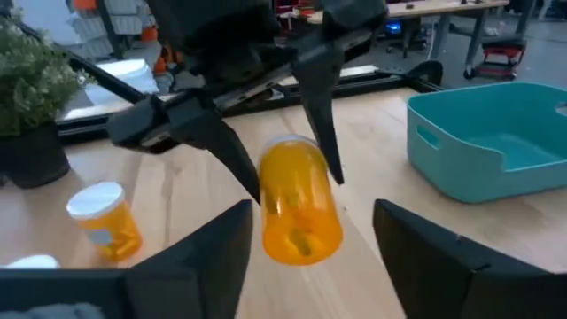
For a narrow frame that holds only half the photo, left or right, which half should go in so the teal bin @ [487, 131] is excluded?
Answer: Left.
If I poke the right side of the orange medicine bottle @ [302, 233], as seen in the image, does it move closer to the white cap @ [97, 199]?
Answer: Yes.
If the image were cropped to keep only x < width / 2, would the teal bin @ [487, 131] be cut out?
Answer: Yes.
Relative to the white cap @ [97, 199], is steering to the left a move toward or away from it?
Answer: Toward.
